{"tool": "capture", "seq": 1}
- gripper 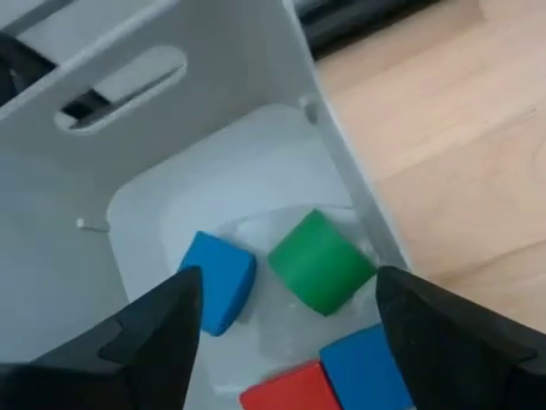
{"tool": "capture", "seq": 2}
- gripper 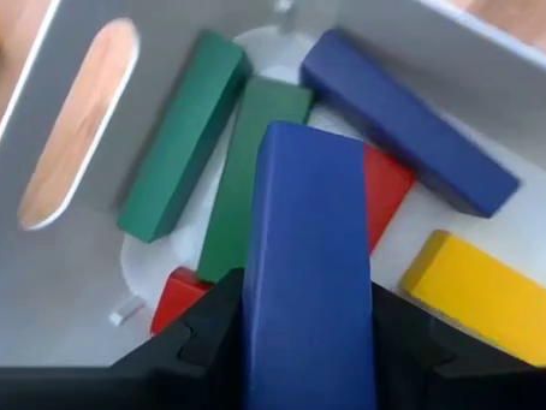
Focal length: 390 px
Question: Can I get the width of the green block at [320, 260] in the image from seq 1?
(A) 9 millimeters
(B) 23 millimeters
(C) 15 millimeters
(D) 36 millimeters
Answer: D

